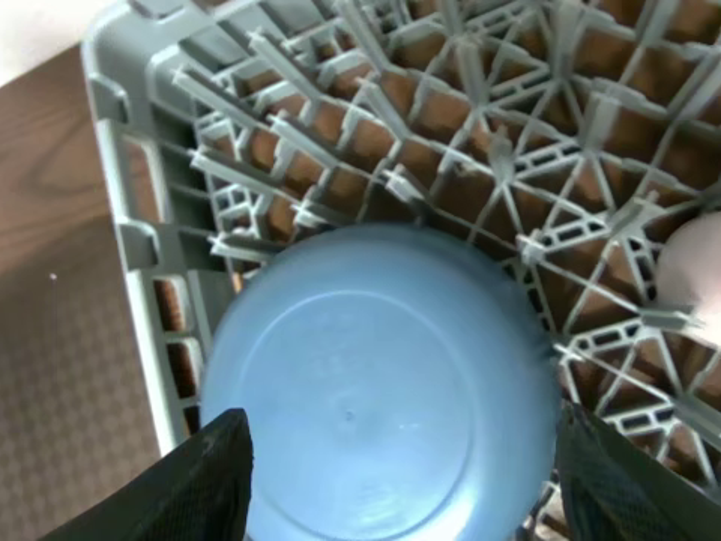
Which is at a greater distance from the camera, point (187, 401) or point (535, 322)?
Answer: Point (187, 401)
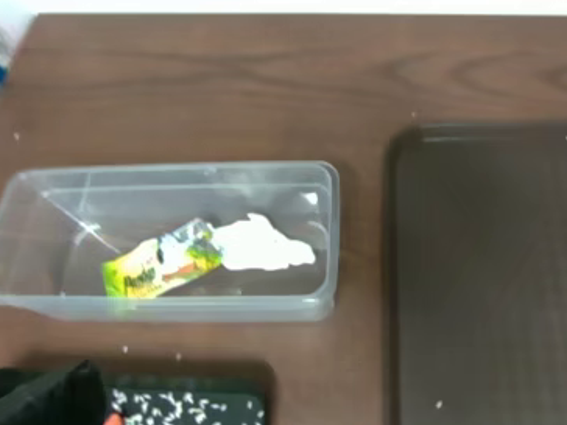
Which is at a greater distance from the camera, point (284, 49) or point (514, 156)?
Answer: Point (284, 49)
